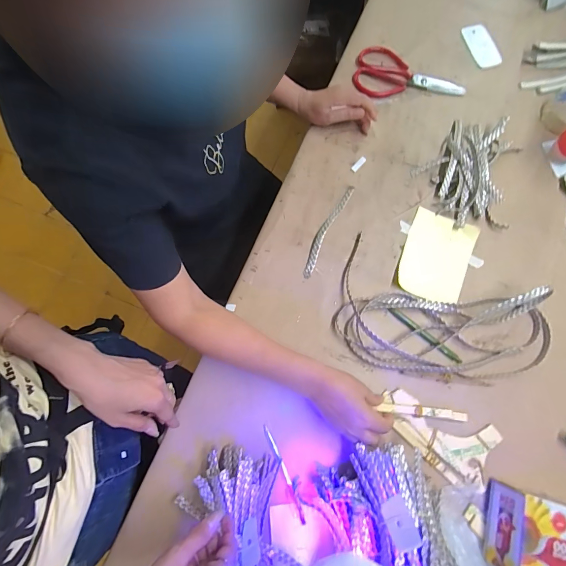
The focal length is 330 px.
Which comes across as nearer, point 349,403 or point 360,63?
point 349,403

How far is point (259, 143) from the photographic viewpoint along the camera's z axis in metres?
1.337

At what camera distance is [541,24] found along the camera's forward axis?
699 mm

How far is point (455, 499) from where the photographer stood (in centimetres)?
47.1

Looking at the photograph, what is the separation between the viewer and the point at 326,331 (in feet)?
1.759

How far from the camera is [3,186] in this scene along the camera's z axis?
1.407 metres

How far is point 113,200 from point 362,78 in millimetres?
554

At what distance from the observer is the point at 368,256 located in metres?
0.567

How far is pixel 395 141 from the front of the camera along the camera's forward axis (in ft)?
2.017

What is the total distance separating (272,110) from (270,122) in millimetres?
45

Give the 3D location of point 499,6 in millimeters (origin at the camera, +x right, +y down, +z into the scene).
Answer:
(461, -587, 700)

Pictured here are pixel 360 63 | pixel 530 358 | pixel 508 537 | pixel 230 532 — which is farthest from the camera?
pixel 360 63

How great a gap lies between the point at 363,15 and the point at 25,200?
4.798 feet

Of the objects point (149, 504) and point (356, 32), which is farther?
point (356, 32)

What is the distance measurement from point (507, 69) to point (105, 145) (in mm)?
762

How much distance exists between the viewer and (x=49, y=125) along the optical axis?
0.920ft

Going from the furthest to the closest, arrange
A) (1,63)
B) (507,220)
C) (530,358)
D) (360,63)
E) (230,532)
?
(360,63) → (507,220) → (530,358) → (230,532) → (1,63)

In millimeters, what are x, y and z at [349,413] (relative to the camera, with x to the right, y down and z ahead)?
(86, 170, 429)

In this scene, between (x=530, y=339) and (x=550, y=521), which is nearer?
(x=550, y=521)

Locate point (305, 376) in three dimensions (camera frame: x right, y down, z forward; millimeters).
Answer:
(31, 127, 446)

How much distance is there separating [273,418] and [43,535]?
288mm

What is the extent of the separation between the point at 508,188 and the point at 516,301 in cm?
22.5

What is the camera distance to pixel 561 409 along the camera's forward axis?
1.664 feet
